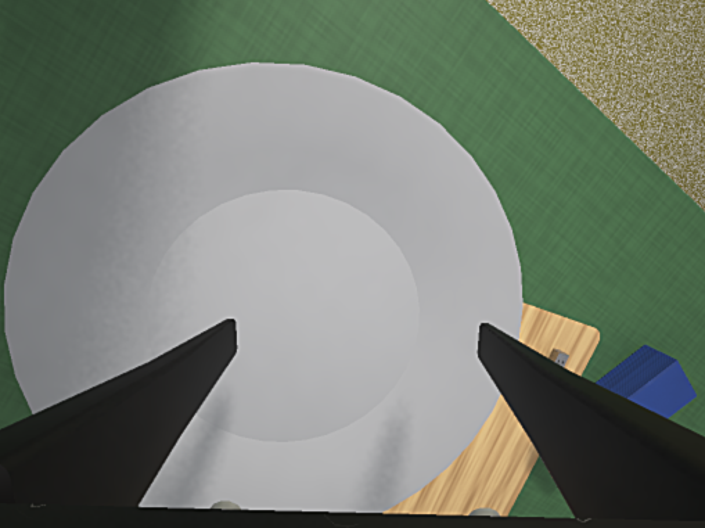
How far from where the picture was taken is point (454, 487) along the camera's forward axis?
0.858 feet

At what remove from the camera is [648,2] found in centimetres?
90.5

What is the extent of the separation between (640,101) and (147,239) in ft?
4.016

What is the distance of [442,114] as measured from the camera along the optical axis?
0.201m

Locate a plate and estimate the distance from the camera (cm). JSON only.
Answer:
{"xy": [305, 270], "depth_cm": 20.5}

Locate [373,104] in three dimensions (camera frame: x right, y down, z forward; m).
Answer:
(0.010, -0.076, 0.176)

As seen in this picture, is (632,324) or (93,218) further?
(632,324)

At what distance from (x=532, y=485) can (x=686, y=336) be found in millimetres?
153

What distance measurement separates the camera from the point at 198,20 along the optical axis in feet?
0.571

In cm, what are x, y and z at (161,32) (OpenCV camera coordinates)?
(-9.0, -10.9, 17.3)

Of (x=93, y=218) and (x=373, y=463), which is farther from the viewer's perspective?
(x=373, y=463)

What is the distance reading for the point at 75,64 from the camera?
171 millimetres

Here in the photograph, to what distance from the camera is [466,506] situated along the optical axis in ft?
0.876

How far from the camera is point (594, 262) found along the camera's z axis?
0.236 metres

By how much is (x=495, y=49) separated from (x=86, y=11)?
0.199 meters

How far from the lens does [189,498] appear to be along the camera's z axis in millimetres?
214

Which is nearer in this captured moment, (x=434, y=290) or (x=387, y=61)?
(x=387, y=61)

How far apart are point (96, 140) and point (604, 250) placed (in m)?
0.286
